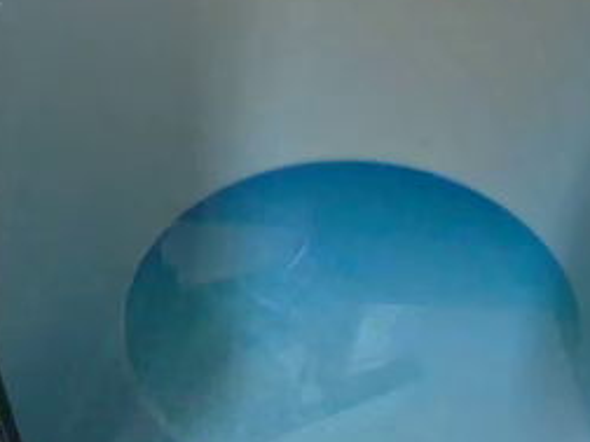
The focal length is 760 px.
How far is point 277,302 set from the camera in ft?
0.25

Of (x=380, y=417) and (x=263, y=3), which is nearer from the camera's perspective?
(x=263, y=3)

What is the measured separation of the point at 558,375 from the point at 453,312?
0.01m

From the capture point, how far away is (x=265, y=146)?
0.219 feet

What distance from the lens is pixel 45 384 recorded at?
0.08 meters

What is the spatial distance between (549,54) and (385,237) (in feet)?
0.07

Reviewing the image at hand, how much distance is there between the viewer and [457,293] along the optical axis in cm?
7.4

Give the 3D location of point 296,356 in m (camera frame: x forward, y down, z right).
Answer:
(0.079, 0.014, 0.000)

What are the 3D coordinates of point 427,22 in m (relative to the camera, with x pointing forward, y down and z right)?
(0.060, -0.016, 0.011)

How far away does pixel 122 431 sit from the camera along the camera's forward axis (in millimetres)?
85

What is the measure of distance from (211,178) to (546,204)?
3.0 cm

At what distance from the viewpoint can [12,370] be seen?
0.08 metres

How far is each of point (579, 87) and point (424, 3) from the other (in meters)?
0.01

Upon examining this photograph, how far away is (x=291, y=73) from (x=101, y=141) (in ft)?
0.06

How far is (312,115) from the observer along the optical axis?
6.5cm

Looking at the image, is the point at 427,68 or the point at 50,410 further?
the point at 50,410

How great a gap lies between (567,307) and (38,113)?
5.2 cm

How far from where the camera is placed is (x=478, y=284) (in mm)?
73

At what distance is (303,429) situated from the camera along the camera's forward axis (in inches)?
3.31

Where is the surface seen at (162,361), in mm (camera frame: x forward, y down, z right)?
(80, 15, -14)
